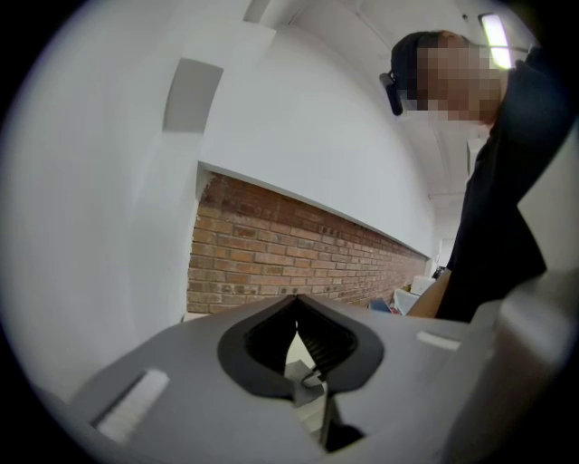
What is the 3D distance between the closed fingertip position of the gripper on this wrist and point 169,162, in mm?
506

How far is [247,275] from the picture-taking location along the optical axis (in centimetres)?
65.9

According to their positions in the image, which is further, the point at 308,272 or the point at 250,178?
the point at 308,272

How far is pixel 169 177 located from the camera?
322 mm

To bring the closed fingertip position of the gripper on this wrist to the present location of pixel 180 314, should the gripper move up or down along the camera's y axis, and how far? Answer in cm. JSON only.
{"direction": "down", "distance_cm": 30.2}

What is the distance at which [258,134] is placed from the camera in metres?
0.485

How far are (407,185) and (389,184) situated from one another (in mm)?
634

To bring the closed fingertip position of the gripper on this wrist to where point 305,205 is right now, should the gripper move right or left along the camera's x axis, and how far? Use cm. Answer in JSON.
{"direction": "right", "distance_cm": 8.6}

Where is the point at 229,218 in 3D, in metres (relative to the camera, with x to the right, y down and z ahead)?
(-0.280, -0.062, 0.605)

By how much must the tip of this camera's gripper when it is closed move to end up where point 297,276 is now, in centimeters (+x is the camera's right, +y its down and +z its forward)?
(3.9, 21.6, 69.0)

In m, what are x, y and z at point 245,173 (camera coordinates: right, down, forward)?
(-0.166, -0.222, 0.482)

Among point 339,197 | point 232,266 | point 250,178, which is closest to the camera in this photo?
point 250,178

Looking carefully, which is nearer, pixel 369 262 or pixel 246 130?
pixel 246 130

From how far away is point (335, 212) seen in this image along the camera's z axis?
30.78 inches

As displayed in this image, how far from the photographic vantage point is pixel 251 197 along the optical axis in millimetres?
648

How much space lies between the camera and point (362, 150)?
82.1cm

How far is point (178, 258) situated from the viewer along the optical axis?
1.379ft

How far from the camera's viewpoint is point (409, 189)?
53.85 inches

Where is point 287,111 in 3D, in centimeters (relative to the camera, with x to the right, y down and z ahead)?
(-1.1, -58.4, 53.2)

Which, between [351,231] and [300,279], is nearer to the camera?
[300,279]

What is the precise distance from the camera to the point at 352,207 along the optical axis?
0.782 meters

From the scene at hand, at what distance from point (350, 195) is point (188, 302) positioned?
1043 millimetres

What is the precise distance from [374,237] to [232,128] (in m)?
1.366

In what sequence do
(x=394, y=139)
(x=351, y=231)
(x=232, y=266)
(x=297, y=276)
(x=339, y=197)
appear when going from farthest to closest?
(x=394, y=139)
(x=351, y=231)
(x=297, y=276)
(x=339, y=197)
(x=232, y=266)

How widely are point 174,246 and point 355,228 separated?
3.734 ft

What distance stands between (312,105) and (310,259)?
2.996ft

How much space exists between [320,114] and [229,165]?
23.95 inches
